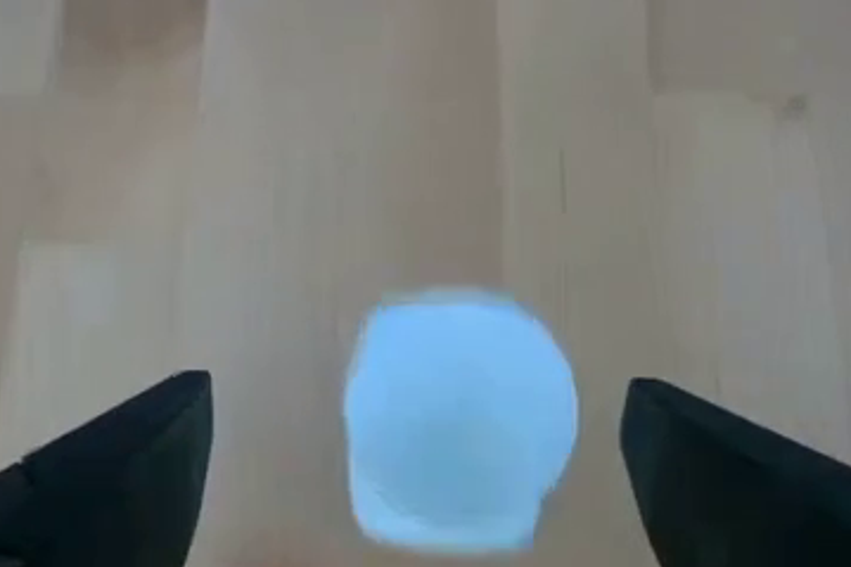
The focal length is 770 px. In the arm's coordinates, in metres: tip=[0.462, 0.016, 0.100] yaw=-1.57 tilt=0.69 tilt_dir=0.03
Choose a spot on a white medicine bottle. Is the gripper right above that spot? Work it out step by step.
White medicine bottle: at (458, 423)
Spot straight below the gripper: (414, 432)
Offset right in the picture: about 0.007 m
Offset up in the picture: about 0.002 m
Picture right, in the arm's axes = (cos(yaw), sin(yaw)) = (cos(-1.57), sin(-1.57)) = (0.001, -1.000)
Picture up, in the arm's axes = (-sin(yaw), cos(yaw)) = (1.000, 0.001)
Move = offset right * picture right + offset up * picture up = 0.007 * (0.001, -1.000) + 0.002 * (1.000, 0.001) = (0.002, -0.007) m
Target = tip + move = (0.462, 0.016) + (0.002, -0.007) = (0.464, 0.009) m
Length of the move = sqrt(0.002^2 + (-0.007)^2) = 0.007 m
Lined up (within 0.02 m)? 0.007 < 0.02, so yes
